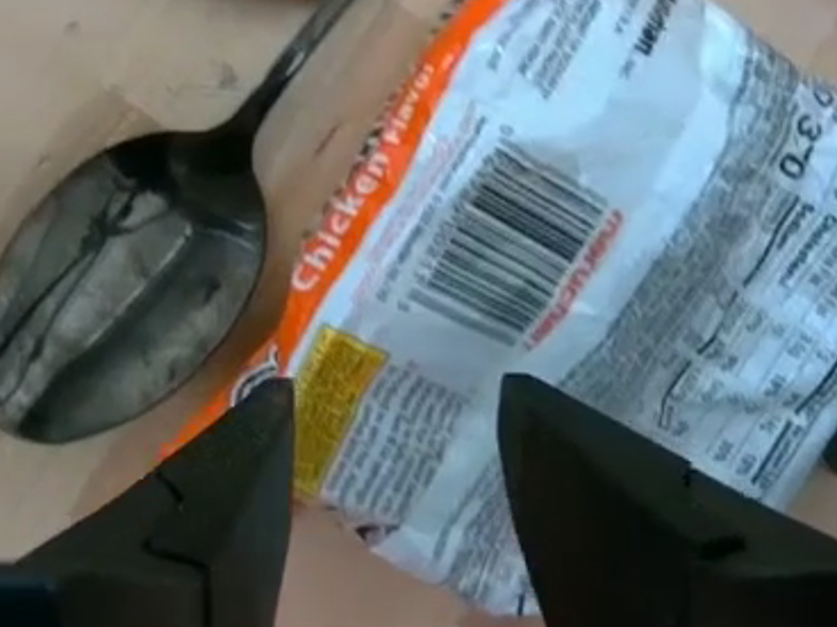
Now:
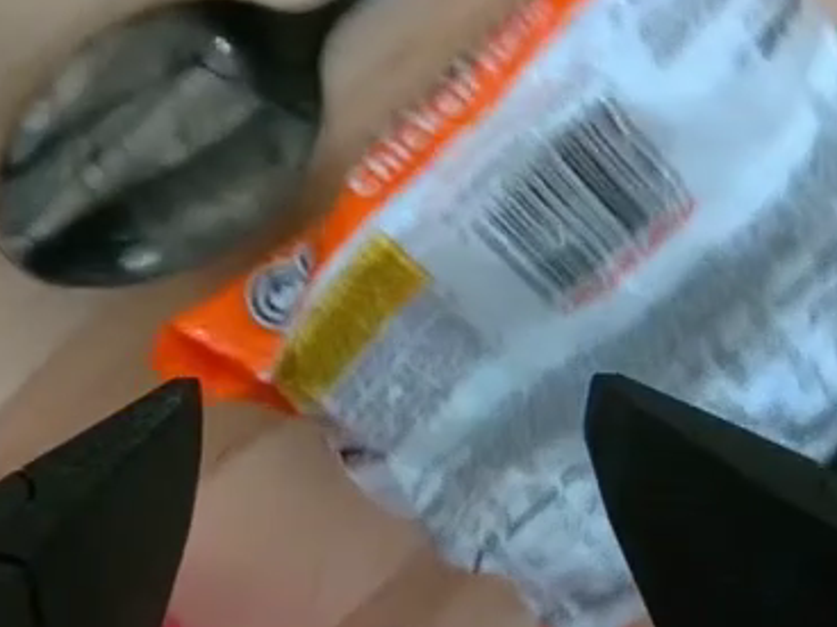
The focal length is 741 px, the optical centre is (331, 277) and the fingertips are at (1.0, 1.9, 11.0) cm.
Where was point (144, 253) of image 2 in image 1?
[132, 389]
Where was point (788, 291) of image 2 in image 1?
[752, 267]
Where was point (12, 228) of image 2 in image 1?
[0, 405]
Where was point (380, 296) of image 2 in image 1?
[345, 381]
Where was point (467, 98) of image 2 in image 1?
[380, 175]
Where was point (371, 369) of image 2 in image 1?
[358, 450]
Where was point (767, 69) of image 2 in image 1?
[655, 68]
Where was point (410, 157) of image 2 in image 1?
[339, 244]
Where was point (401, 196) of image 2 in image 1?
[338, 283]
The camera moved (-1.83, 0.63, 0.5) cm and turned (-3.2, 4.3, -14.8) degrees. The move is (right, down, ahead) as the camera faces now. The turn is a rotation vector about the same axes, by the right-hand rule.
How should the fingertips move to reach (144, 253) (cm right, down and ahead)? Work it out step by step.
Same point in image 1: (132, 389)
Lens distortion: small
Corrected for the turn = (132, 389) rotated by (3.2, -4.3, 14.8) degrees = (55, 287)
Disparity in x = 55 - 144 = -89 px
Pixels from centre = 55 - 331 = -276 px
Depth = (focal length * move right - pixels from centre * move ahead) / disparity = (741 * (-1.83) - (-276) * 0.5) / (-89) = (-1356.03 - (-138)) / (-89) = -1218.03 / (-89) = 13.7 cm
Right of the camera = (x - centre x) * depth / focal length = (144 - 331) * 13.7 / 741 = -3.5 cm
Down from the camera = (y - centre y) * depth / focal length = (253 - 277) * 13.7 / 741 = -0.4 cm
From the fingertips = (right, down, depth) - fingertips = (-3.5, -0.4, 13.7) - (1.0, 1.9, 11.0) = (-4.5, -2.3, 2.7) cm
Would the fingertips close on that exact spot? no
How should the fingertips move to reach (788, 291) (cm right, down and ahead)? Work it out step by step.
Same point in image 1: (752, 267)
Lens distortion: small
Corrected for the turn = (752, 267) rotated by (3.2, -4.3, 14.8) degrees = (676, 324)
Disparity in x = 676 - 788 = -112 px
Pixels from centre = 676 - 331 = 345 px
Depth = (focal length * move right - pixels from centre * move ahead) / disparity = (741 * (-1.83) - 345 * 0.5) / (-112) = (-1356.03 - 172.5) / (-112) = -1528.53 / (-112) = 13.6 cm
Right of the camera = (x - centre x) * depth / focal length = (788 - 331) * 13.6 / 741 = 8.4 cm
Down from the camera = (y - centre y) * depth / focal length = (291 - 277) * 13.6 / 741 = 0.3 cm
From the fingertips = (right, down, depth) - fingertips = (8.4, 0.3, 13.6) - (1.0, 1.9, 11.0) = (7.4, -1.6, 2.6) cm
Would the fingertips close on that exact spot? no
